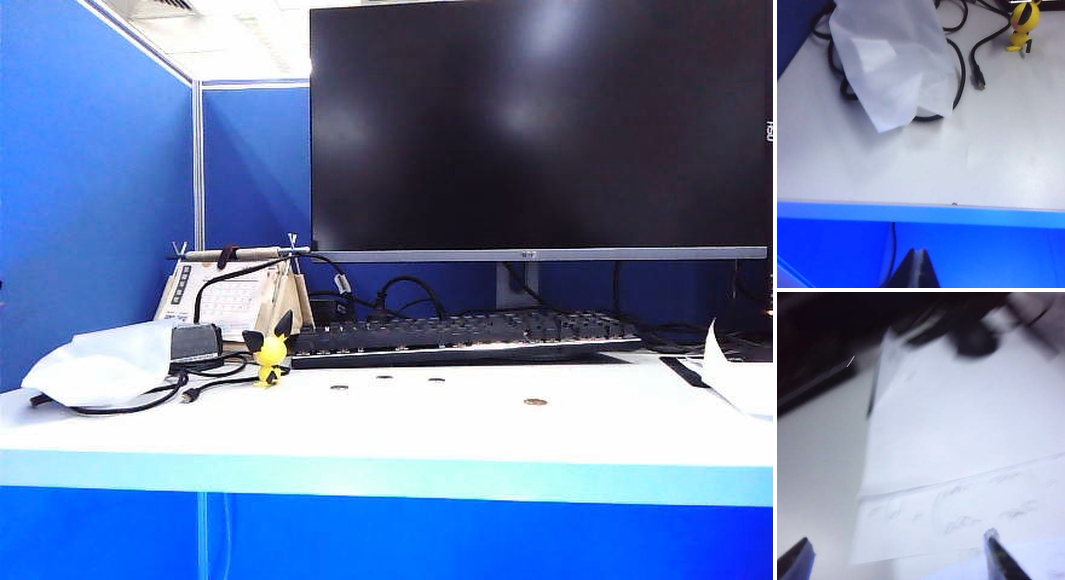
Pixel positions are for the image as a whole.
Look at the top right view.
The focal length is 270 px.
In this image, is the doll at column 1025, row 20 less than 20 centimeters from the tips of the fingers? (yes/no)
=> No.
